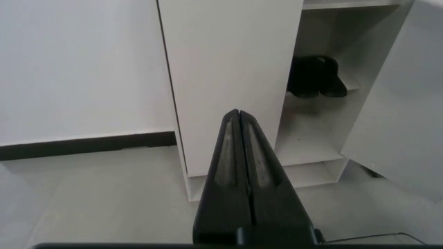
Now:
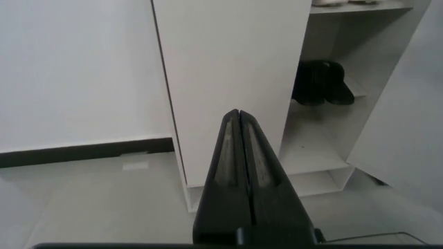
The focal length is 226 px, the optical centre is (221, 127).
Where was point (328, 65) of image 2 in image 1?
[323, 60]
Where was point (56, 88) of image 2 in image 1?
[60, 83]
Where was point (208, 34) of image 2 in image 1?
[207, 28]
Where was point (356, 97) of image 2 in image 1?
[348, 91]
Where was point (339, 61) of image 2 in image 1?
[334, 56]
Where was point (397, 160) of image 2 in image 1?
[388, 151]
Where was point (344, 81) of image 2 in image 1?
[338, 75]
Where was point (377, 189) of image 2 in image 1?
[371, 181]
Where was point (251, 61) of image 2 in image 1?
[248, 54]
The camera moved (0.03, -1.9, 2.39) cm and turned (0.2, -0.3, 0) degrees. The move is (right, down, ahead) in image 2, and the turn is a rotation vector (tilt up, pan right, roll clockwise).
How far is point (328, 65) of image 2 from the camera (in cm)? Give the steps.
In image 1: (323, 60)
Lens distortion: small
Corrected for the turn = (323, 60) rotated by (-0.2, 0.3, 0) degrees = (324, 61)
Shift in x = 324 - 328 = -4 px, too small to triangulate
Estimated depth: about 58.3 cm
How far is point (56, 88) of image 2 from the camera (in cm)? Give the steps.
In image 1: (60, 83)
Lens distortion: small
Corrected for the turn = (60, 83) rotated by (-0.2, 0.3, 0) degrees = (62, 84)
Shift in x = 62 - 56 = 6 px, too small to triangulate
Estimated depth: about 63.4 cm
